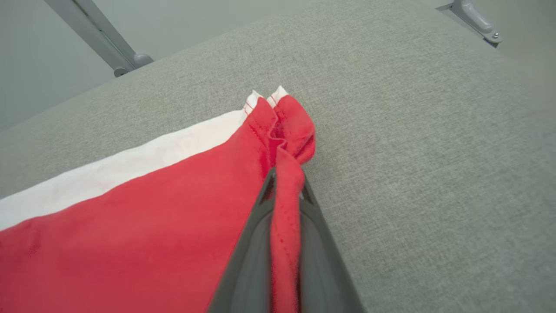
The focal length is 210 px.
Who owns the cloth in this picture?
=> Can't tell from the photo.
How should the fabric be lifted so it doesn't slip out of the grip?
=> Pinch it firmly and lift slowly.
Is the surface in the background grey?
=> Yes, the background surface is grey.
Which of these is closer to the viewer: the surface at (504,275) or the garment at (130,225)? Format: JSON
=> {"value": "surface at (504,275)"}
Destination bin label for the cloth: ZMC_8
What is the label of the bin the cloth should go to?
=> ZMC_8
